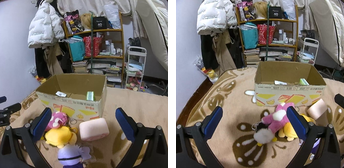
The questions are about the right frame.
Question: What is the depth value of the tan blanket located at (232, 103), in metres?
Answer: About 0.303 metres.

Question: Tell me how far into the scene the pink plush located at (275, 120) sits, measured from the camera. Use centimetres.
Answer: The pink plush located at (275, 120) sits about 21.2 centimetres away.

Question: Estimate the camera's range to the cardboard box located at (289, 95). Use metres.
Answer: Approximately 0.233 metres.

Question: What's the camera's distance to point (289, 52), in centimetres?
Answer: Estimated at 96.8 centimetres.

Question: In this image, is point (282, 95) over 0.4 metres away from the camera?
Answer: No

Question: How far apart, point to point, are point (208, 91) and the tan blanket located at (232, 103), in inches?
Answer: Roughly 9.1 inches.

